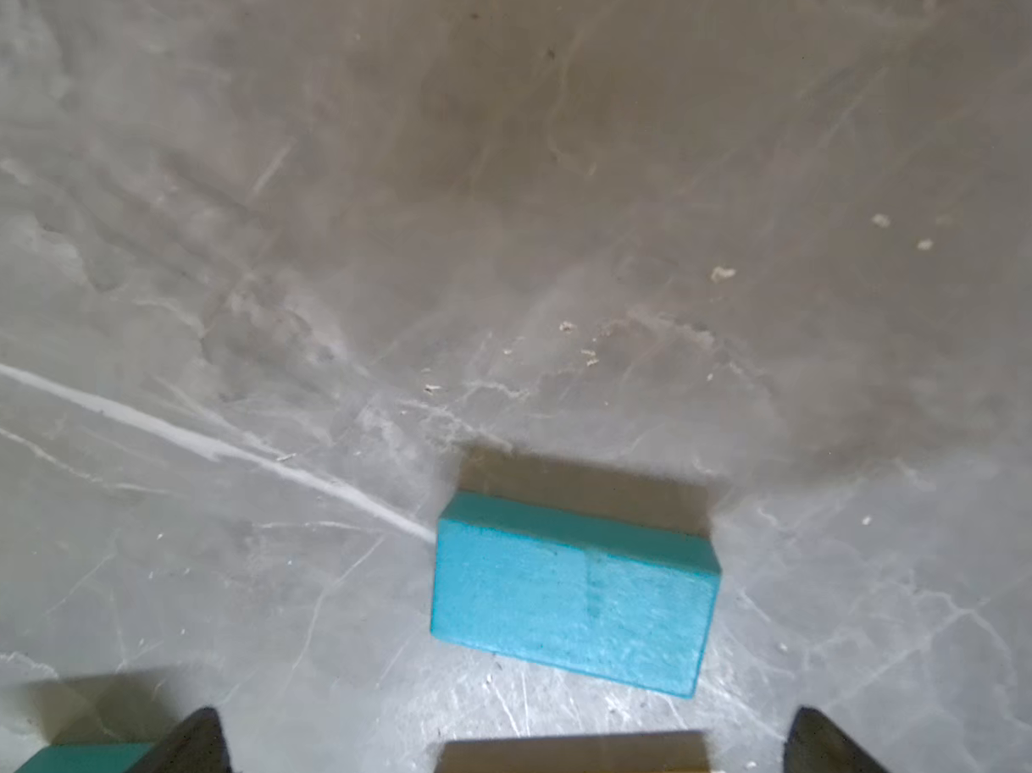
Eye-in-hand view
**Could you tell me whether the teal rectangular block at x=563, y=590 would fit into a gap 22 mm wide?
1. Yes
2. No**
2.

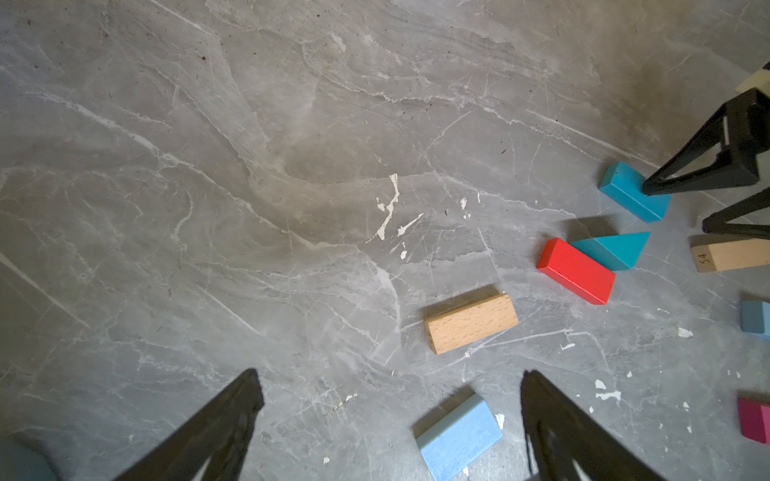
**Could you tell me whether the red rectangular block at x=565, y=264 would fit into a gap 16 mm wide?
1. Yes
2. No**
2.

